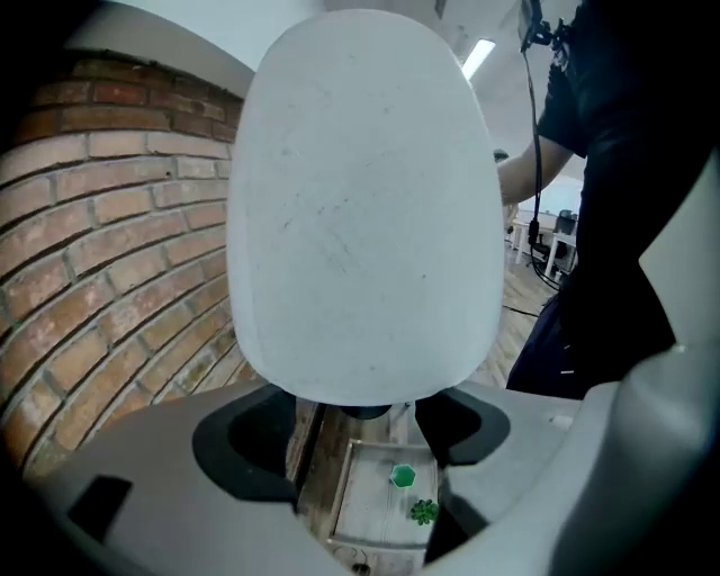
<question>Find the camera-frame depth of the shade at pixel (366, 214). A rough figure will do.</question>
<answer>The shade at pixel (366, 214) sits about 40 mm away.</answer>
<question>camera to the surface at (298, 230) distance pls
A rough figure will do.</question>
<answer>42 mm.</answer>
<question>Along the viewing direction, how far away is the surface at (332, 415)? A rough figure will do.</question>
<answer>I'd say 890 mm.</answer>
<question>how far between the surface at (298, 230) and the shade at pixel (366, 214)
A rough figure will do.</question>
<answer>The distance is about 18 mm.</answer>
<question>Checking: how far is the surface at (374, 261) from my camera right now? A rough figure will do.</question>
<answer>The surface at (374, 261) sits about 43 mm away.</answer>
